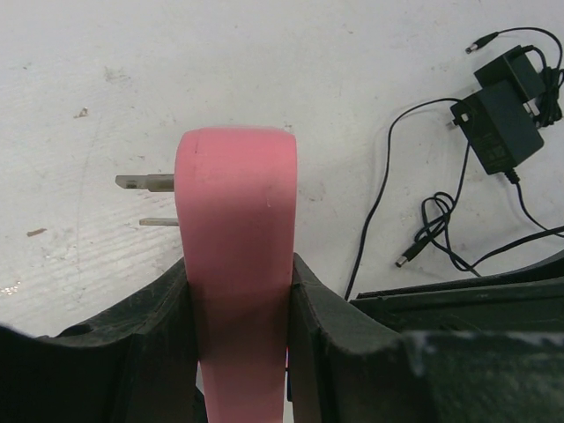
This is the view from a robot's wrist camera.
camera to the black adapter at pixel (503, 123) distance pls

33.8 cm

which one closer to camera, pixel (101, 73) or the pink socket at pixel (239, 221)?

the pink socket at pixel (239, 221)

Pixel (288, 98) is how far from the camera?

32.1 cm

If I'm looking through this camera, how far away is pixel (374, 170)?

33.4 cm

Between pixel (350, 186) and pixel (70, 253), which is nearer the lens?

pixel (70, 253)

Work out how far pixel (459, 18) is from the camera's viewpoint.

38.2 cm

